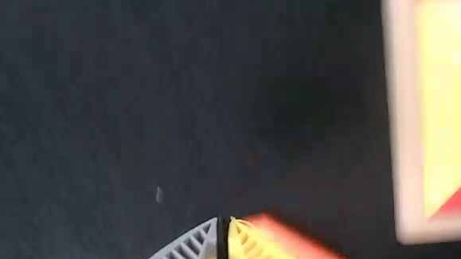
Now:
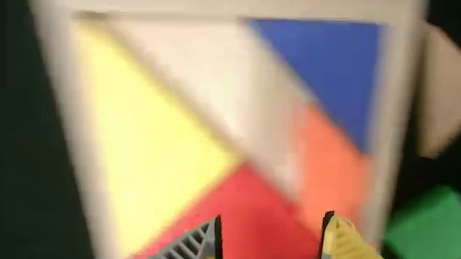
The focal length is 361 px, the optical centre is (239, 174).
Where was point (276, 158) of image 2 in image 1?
out of view
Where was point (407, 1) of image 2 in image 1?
out of view
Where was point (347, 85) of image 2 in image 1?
out of view
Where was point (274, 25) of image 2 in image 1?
out of view
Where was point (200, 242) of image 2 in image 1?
on the gripper
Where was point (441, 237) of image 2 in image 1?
out of view
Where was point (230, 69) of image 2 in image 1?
out of view
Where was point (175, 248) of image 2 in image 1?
on the gripper
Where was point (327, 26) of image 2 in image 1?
out of view
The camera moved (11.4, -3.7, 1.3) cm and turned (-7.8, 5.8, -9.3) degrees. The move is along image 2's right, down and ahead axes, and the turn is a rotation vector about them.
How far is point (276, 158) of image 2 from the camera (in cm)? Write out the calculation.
Same point in image 1: out of view, so can't triangulate
Depth by eye ≈ 14.3 cm
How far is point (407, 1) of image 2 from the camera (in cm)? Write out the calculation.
Same point in image 1: out of view, so can't triangulate
Depth by eye ≈ 11.7 cm
